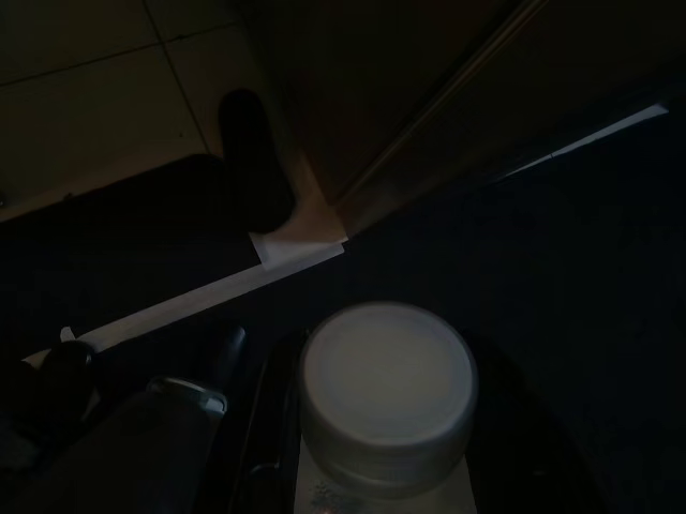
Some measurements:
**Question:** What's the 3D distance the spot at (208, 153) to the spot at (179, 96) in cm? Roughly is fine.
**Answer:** 8

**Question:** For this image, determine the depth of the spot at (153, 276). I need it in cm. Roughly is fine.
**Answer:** 54

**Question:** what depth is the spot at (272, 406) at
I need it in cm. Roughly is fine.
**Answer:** 7

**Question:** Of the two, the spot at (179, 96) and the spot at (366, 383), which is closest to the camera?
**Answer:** spot at (366, 383)

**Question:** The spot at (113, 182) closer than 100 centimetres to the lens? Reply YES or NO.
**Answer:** YES

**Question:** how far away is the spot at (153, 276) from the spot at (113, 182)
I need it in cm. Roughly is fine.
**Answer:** 13

